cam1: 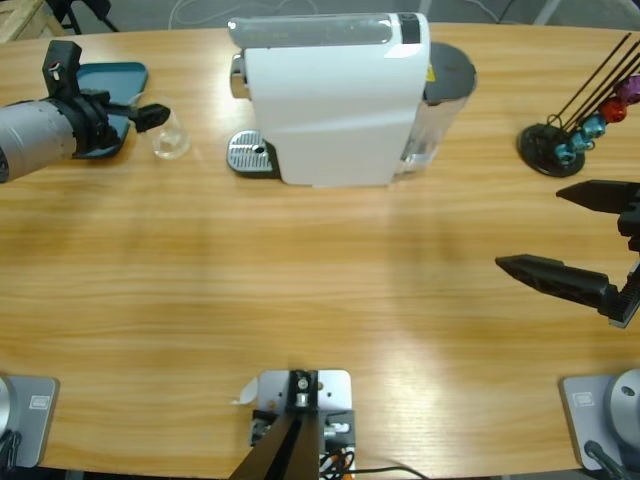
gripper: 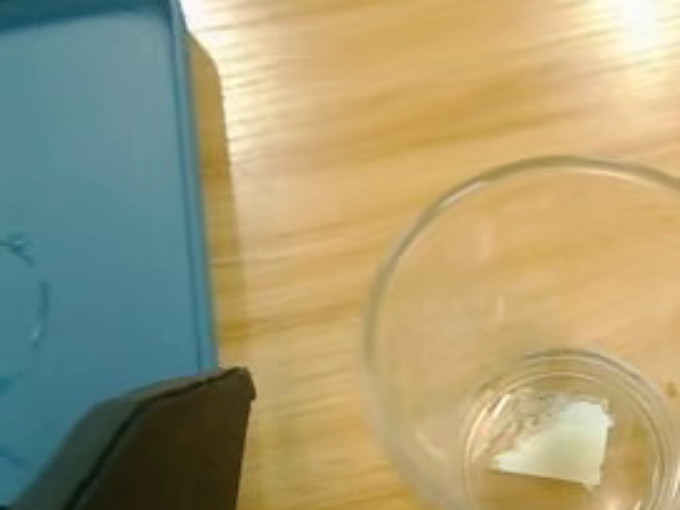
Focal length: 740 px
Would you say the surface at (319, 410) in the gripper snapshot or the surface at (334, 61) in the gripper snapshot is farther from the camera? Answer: the surface at (334, 61) in the gripper snapshot
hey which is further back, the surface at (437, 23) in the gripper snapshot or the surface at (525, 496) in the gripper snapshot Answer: the surface at (437, 23) in the gripper snapshot
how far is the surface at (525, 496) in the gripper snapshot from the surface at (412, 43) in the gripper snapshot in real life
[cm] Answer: 15.6 cm
